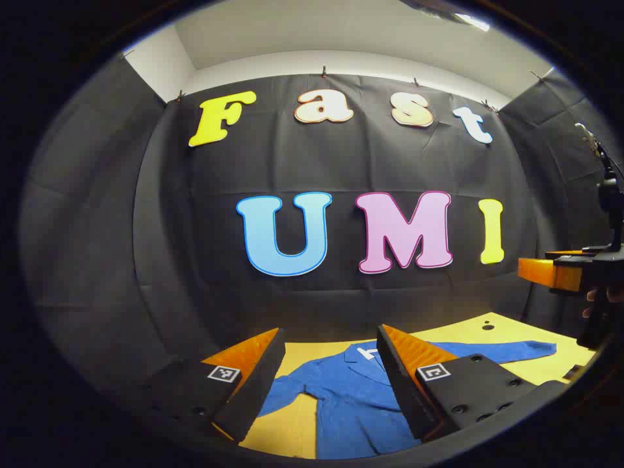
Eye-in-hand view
What's the z-distance of the back wall located at x=329, y=169 from the camera? Tell me briefly.
Answer:
Estimated at 71.4 cm.
How far apart, point to point, are the spot at pixel x=329, y=329 and the back wall located at x=329, y=169? Tell me briefly.
Answer:
About 68.0 cm apart.
Report the depth value at the spot at pixel x=196, y=188. Tell me briefly.
Answer:
73.2 cm or so.
Find the distance between the spot at pixel x=275, y=253 and the camera. Tell me briefly.
Answer:
Somewhere near 70.3 cm.
Depth to the spot at pixel x=327, y=103, please. Tell me briefly.
Answer:
The spot at pixel x=327, y=103 sits about 72.5 cm away.
In three-dimensional space, how far apart are the spot at pixel x=275, y=253 and the spot at pixel x=327, y=103? Tell me briefly.
Answer:
The distance is about 73.2 cm.
Is the spot at pixel x=325, y=224 in excess of 45 cm from the lens? Yes or no?
Answer:
Yes.
